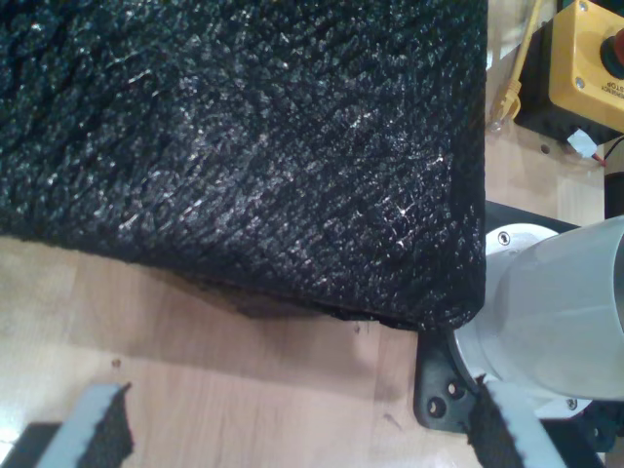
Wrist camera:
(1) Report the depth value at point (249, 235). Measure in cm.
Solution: 23.1
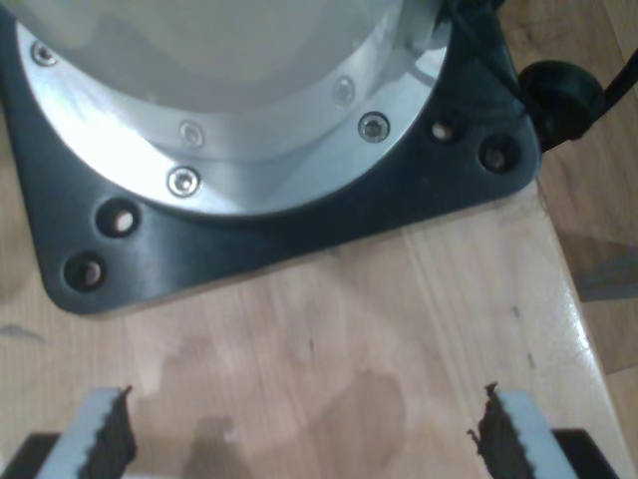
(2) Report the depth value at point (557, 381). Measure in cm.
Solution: 17.3
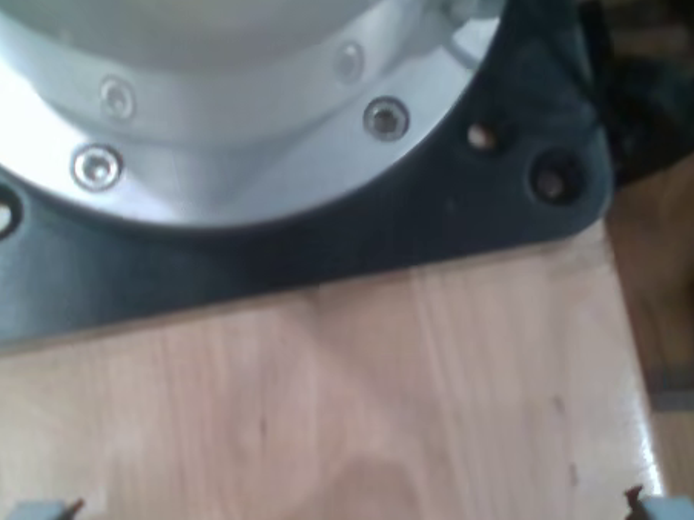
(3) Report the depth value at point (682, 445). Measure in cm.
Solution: 98.2
